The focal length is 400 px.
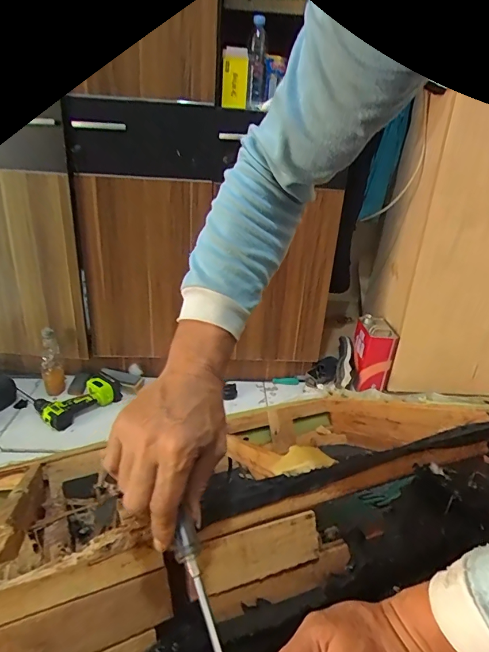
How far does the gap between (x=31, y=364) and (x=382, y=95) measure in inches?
53.14

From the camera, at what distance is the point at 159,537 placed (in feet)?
1.06

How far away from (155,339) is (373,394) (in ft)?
2.50

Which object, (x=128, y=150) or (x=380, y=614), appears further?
(x=128, y=150)

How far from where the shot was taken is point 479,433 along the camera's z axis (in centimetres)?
59.4

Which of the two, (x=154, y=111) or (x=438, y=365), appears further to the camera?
(x=438, y=365)

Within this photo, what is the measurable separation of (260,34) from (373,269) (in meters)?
0.93

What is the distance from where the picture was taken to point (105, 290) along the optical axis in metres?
1.34

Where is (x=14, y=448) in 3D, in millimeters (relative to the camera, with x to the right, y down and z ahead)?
(-611, 326, 1066)

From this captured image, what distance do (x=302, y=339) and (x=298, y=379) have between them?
0.533ft

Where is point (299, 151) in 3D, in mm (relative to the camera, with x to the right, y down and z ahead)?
(50, -160, 369)

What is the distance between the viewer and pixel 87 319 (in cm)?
138.4

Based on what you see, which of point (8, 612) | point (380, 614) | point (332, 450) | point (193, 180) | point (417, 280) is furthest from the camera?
point (417, 280)

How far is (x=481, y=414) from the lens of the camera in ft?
2.36

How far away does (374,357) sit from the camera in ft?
4.62

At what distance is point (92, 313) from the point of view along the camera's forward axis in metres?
1.38

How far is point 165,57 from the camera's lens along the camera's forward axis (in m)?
1.04

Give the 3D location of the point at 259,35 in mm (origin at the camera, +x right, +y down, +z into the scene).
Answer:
(40, -796, 1103)

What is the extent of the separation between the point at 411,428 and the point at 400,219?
81.1 cm

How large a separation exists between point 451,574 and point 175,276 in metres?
1.25

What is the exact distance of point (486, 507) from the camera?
0.49 m

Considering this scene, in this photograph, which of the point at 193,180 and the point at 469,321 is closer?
the point at 193,180

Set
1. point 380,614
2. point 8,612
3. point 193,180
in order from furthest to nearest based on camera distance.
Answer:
point 193,180, point 8,612, point 380,614
